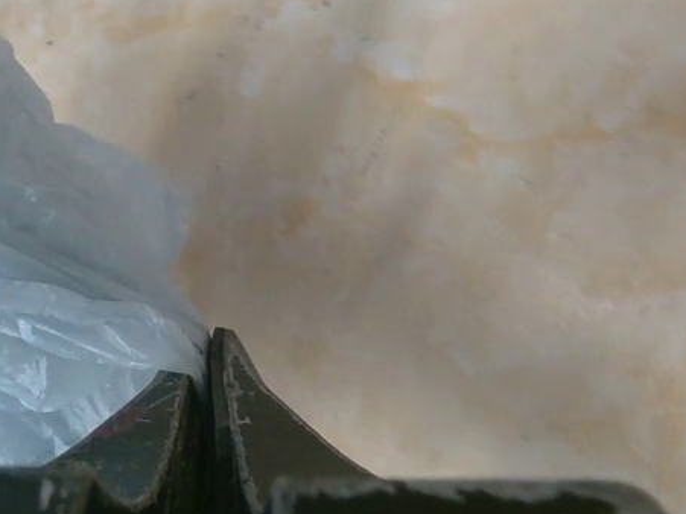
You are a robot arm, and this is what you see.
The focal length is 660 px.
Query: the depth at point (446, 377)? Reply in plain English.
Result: Estimated at 19.6 cm.
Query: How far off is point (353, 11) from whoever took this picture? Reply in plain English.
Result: 21.9 cm from the camera.
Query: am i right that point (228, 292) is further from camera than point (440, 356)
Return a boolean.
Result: True
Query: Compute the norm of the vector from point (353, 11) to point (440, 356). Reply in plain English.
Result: Around 11.4 cm, point to point.
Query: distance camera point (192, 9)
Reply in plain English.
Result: Point (192, 9) sits about 25.6 cm away.
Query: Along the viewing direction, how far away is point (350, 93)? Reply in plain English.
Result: It's about 21.7 cm away.
